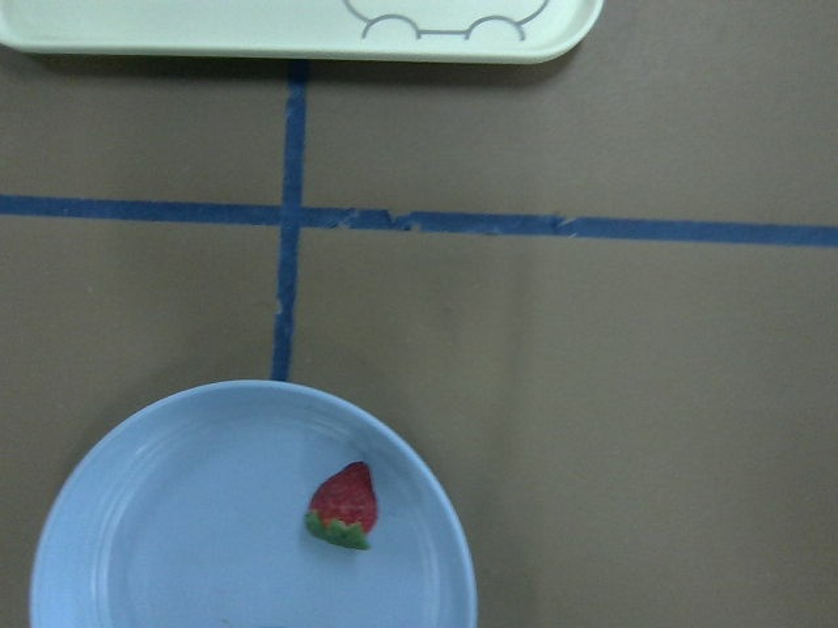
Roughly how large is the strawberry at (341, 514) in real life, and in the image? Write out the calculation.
Real size ≈ 3.8 cm
Edge pixels: (333, 543), (356, 462)
Apparent size = √((356 - 333)² + (543 - 462)²) = 84 px
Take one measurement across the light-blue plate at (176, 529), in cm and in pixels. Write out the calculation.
Real size ≈ 17.9 cm
Edge pixels: (55, 504), (449, 504)
Apparent size = 449 - 55 = 394 px
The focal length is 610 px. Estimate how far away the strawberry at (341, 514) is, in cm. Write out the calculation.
Depth = focal length · real size / apparent size = 610 · 3.8 / 84 = 27.6 cm
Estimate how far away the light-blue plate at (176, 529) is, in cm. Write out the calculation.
Depth = focal length · real size / apparent size = 610 · 17.9 / 394 = 27.7 cm
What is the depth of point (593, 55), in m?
0.293
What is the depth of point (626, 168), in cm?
29.1
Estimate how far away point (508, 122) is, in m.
0.294
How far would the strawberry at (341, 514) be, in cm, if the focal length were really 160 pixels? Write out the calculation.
Depth = focal length · real size / apparent size = 160 · 3.8 / 84 = 7.2 cm
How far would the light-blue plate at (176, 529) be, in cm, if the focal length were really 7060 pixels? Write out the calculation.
Depth = focal length · real size / apparent size = 7060 · 17.9 / 394 = 320.7 cm
